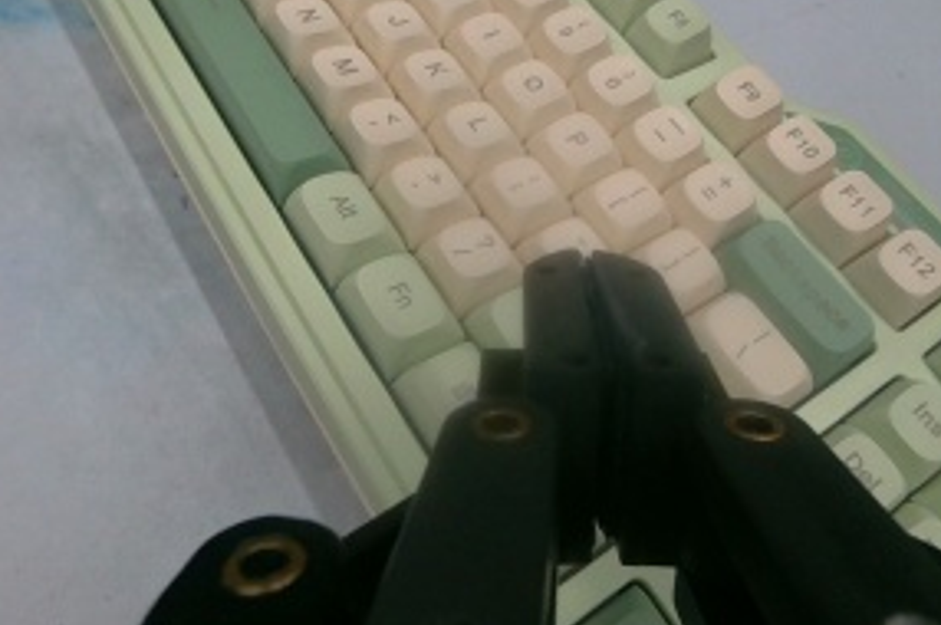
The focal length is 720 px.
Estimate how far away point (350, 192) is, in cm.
14.9
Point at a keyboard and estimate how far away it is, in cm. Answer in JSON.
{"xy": [449, 97], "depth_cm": 16.7}
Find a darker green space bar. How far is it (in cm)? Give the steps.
Location: (274, 123)
Endpoints: (188, 54), (249, 15)
Size in pixels = sqrt((249 - 188)^2 + (54 - 15)^2) = 72 px
True size ≈ 1.7 cm
Depth = focal length * true size / size in pixels = 720 * 1.7 / 72 = 17.0 cm
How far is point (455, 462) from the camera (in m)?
0.07
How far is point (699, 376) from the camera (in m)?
0.08
